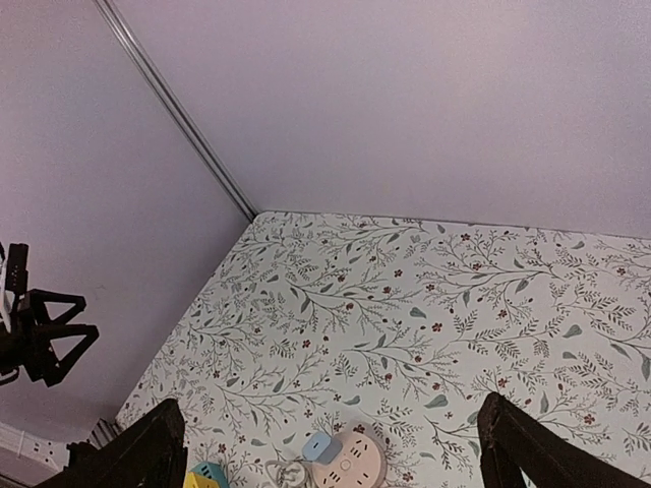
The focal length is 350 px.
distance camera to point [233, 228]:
100 cm.
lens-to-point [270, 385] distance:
58 cm.
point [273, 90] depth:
62 cm.
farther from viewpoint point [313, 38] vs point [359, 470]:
Point [313, 38].
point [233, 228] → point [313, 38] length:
64 cm.
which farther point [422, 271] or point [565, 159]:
Point [422, 271].
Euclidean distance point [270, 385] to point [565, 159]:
62 cm.
